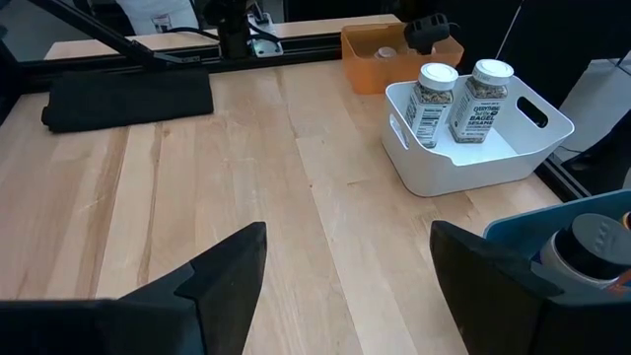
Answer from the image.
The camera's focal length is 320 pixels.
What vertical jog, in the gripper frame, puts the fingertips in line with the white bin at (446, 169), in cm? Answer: Down by 5.8 centimeters
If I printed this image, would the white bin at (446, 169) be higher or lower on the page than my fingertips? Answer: Higher
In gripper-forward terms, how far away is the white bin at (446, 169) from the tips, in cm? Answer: 24.0 centimeters
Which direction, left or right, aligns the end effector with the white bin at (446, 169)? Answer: Right
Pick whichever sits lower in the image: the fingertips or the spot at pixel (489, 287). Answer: The spot at pixel (489, 287)
